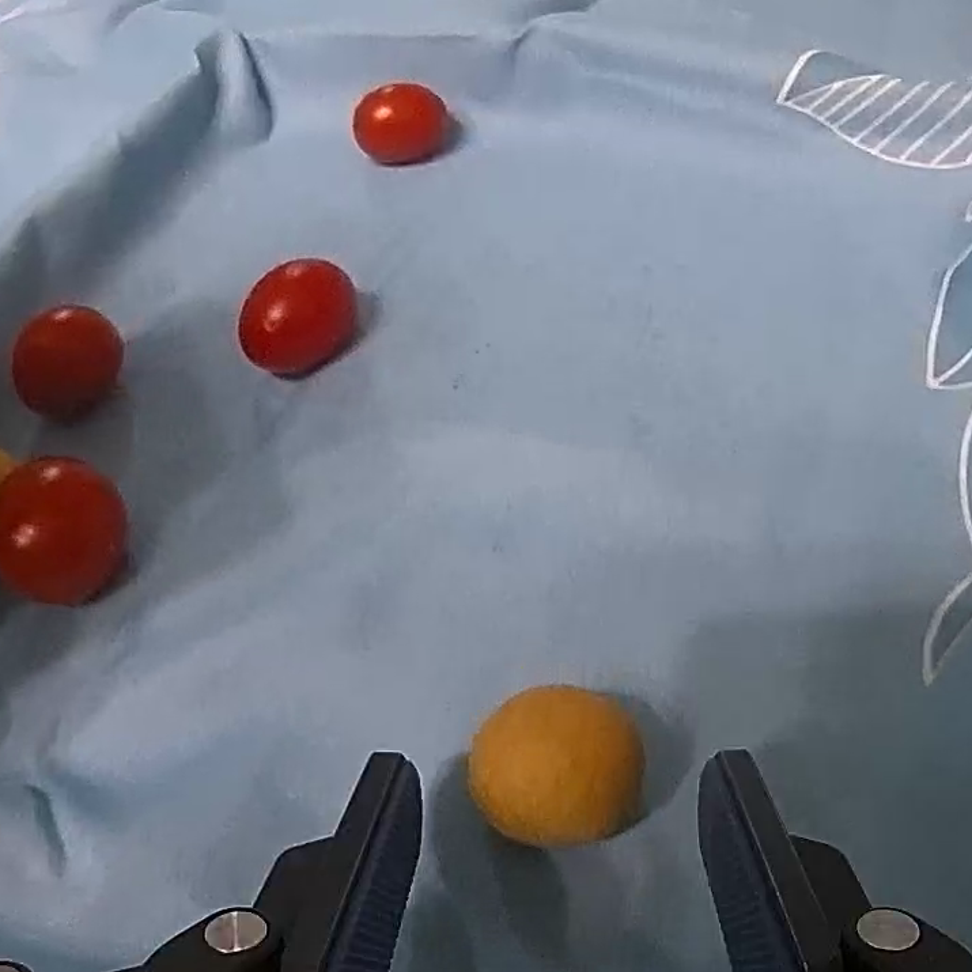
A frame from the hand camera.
Euclidean the yellowish fruit located at 555,763–the blue floral cloth located at 888,351 = 13.2 centimetres
less depth (the yellowish fruit located at 555,763 vs the blue floral cloth) = the yellowish fruit
object width the yellowish fruit located at 555,763 = 2.6 centimetres
